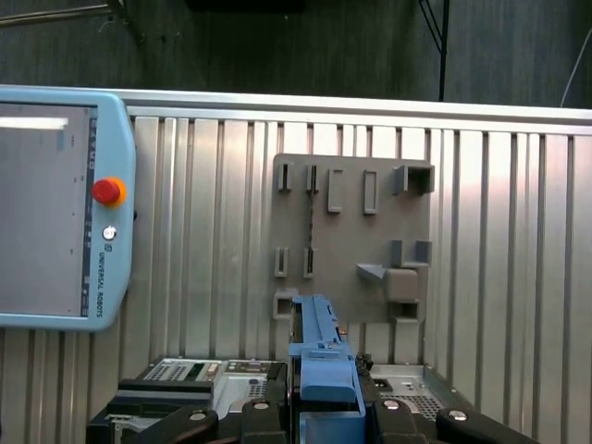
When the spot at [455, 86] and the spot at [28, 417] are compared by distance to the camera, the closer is the spot at [28, 417].
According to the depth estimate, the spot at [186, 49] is 52 in from the camera.
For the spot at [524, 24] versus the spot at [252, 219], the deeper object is the spot at [524, 24].
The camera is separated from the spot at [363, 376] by 6 in.
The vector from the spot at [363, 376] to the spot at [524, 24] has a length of 66 in.
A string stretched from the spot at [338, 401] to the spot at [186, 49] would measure 57 in.
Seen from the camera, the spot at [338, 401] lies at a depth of 5 in.
